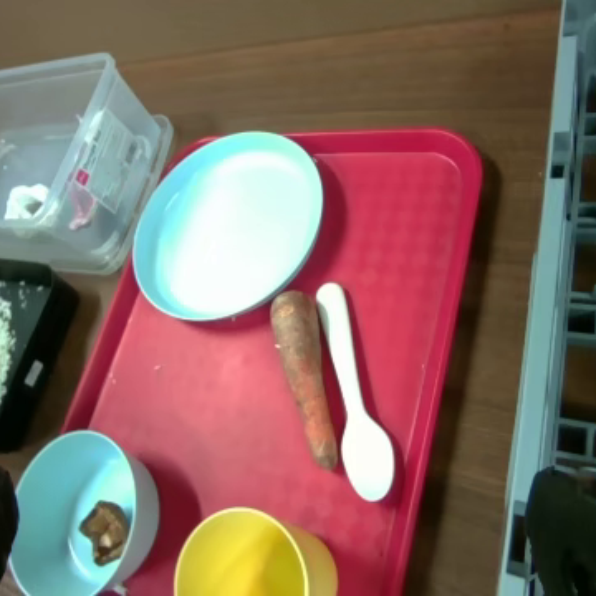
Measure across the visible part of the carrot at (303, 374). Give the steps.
Physical span ~ 12.1 cm
Opposite edges: (290, 291), (318, 464)
Span in pixels = sqrt((318 - 290)**2 + (464 - 291)**2) = 175 px
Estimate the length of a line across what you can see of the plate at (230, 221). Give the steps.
Physical span ~ 18.3 cm
Opposite edges: (153, 303), (304, 152)
Span in pixels = sqrt((304 - 153)**2 + (303 - 152)**2) = 214 px
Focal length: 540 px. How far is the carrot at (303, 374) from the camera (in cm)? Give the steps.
Depth = focal length * physical span / span in pixels = 540 * 12.1 / 175 = 37.3 cm
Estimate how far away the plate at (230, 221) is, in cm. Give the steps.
Depth = focal length * physical span / span in pixels = 540 * 18.3 / 214 = 46.2 cm
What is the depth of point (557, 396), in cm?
28.6
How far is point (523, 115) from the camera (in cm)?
40.7
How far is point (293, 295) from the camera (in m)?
0.39
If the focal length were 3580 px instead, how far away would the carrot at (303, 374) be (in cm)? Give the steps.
Depth = focal length * physical span / span in pixels = 3580 * 12.1 / 175 = 247.5 cm
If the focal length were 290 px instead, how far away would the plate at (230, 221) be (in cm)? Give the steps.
Depth = focal length * physical span / span in pixels = 290 * 18.3 / 214 = 24.8 cm
